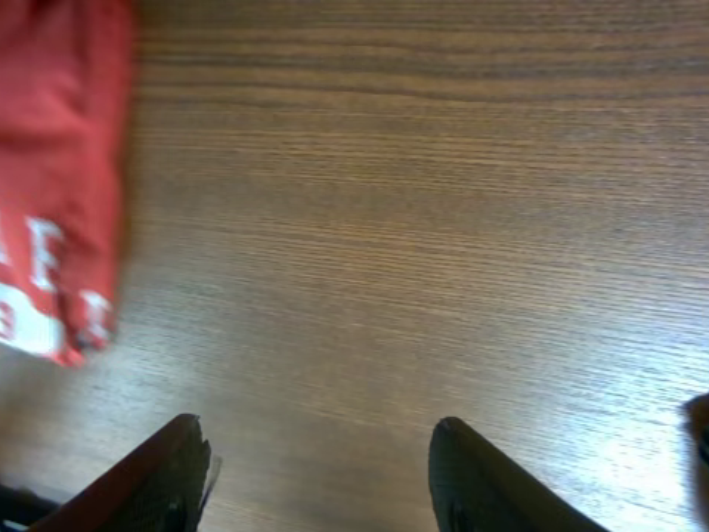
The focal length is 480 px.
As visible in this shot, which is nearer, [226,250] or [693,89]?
[693,89]

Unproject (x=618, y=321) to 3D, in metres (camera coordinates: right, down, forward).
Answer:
(0.122, 0.026, 0.233)

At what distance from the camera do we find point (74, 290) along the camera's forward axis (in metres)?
0.28

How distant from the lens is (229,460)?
0.32 meters

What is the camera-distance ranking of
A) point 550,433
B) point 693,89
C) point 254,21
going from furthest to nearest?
1. point 550,433
2. point 254,21
3. point 693,89

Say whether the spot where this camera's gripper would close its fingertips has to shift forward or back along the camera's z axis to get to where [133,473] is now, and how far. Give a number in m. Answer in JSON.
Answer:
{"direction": "back", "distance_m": 0.029}

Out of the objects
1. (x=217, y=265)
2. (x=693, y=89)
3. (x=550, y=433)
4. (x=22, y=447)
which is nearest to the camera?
(x=693, y=89)

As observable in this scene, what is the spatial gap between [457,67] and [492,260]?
0.09 m

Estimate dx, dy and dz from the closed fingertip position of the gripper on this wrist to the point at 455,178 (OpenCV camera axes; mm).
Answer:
(55, -76, 137)

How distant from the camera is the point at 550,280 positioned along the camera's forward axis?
23.5cm

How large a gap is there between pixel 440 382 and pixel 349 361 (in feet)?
0.17

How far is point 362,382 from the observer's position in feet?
0.90

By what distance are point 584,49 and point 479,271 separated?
105 mm

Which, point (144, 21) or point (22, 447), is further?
point (22, 447)

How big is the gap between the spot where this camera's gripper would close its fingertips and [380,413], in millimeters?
190

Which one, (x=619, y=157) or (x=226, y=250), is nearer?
(x=619, y=157)

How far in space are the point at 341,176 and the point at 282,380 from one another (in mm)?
128

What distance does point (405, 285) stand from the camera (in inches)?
9.95

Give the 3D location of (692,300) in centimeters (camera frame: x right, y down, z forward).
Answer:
(14.9, 1.5, 22.3)

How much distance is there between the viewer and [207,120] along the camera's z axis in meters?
0.25

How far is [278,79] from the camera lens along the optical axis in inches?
9.41

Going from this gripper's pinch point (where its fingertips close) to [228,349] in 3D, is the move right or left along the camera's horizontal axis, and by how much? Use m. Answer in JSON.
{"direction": "left", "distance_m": 0.070}

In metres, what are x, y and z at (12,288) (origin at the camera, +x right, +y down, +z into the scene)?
(-0.210, 0.014, 0.276)

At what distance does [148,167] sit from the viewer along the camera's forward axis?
27.1 centimetres

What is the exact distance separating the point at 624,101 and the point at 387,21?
0.11m

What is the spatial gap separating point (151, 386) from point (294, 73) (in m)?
0.22

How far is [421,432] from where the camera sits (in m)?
0.27
